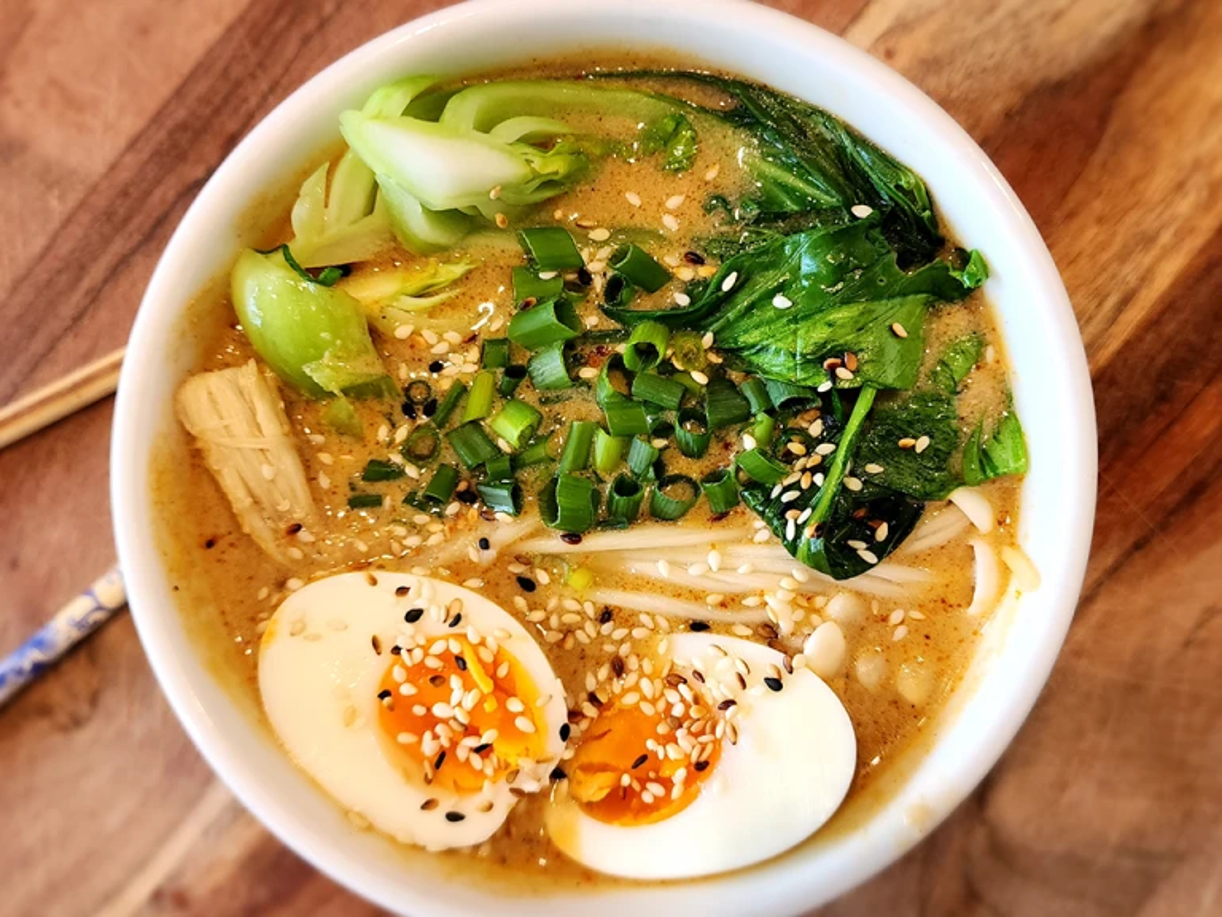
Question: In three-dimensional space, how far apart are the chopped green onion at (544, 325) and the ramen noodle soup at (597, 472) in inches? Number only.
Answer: 1.1

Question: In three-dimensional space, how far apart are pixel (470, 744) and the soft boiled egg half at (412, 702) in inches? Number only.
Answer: 0.5

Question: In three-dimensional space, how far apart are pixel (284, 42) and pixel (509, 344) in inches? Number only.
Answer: 2.9

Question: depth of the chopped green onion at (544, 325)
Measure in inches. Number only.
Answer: 8.9

